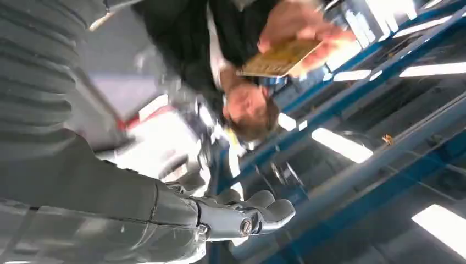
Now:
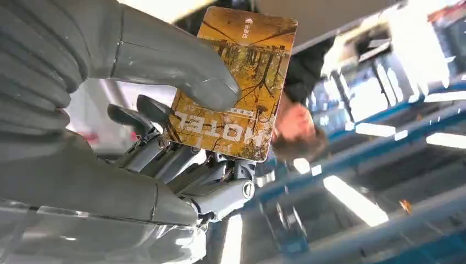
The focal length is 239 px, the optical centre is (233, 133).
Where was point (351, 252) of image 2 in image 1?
[345, 190]
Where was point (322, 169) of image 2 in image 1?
[308, 123]
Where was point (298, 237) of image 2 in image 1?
[296, 188]
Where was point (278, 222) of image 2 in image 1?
[276, 179]
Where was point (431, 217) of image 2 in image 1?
[410, 144]
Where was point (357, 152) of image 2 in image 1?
[338, 100]
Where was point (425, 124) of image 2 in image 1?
[397, 59]
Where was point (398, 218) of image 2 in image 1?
[382, 152]
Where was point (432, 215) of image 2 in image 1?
[411, 143]
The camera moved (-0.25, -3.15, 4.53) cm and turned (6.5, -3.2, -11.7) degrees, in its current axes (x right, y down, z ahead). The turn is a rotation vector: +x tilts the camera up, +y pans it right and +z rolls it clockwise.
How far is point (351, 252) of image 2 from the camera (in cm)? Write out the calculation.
In image 1: (345, 190)
Lens distortion: small
Corrected for the turn = (345, 190) rotated by (-6.5, 3.2, 11.7) degrees = (349, 246)
Shift in y = 246 - 252 = -6 px, too small to triangulate
Depth ≈ 226.3 cm
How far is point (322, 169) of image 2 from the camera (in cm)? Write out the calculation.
In image 1: (308, 123)
Lens distortion: small
Corrected for the turn = (308, 123) rotated by (-6.5, 3.2, 11.7) degrees = (321, 167)
Shift in y = 167 - 169 = -2 px, too small to triangulate
Depth ≈ 421.8 cm
